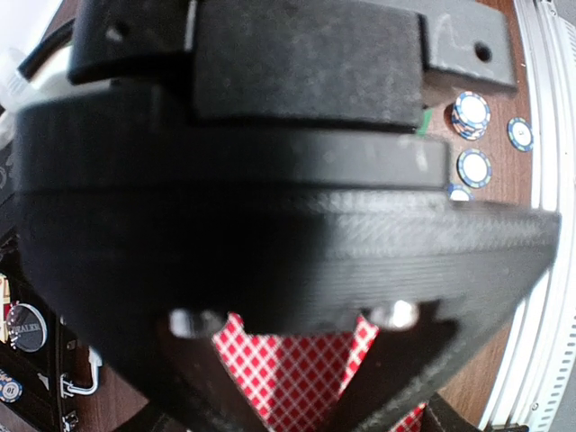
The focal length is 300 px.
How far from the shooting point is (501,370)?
0.248 m

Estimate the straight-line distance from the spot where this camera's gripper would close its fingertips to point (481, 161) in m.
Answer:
0.275

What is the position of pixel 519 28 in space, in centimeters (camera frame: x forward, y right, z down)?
(27.1, 30.3, -26.6)

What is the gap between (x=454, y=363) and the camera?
0.042 m

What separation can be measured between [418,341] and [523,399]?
0.362 meters

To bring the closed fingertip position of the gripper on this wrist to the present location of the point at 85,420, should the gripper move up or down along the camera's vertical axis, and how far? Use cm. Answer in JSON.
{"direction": "down", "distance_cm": 19.2}

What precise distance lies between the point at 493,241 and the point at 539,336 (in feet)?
1.143

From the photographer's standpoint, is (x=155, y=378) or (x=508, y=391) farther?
(x=508, y=391)

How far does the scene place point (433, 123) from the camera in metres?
0.267

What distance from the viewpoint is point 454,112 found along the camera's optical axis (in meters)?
0.258

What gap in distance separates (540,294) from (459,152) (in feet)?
0.595

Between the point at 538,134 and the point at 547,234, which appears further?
the point at 538,134

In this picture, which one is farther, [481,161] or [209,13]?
[481,161]

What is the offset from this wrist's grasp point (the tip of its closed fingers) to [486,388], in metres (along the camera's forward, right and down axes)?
(0.155, 0.203, 0.121)

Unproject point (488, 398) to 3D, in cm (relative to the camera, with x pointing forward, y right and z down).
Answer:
(24.7, 20.9, 18.8)

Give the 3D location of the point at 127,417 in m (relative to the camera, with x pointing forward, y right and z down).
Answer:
(0.260, -0.191, 0.218)

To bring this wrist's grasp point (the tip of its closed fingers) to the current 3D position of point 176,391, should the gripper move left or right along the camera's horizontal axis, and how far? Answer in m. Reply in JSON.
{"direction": "left", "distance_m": 0.019}

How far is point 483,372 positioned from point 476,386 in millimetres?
17

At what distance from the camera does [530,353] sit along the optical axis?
0.246 meters

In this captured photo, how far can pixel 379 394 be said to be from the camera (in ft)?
0.161

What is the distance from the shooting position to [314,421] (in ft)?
0.230

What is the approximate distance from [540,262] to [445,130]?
27.6 cm

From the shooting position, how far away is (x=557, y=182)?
0.255 metres

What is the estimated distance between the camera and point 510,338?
0.250 meters

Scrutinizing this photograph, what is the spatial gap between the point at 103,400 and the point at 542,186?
0.554m
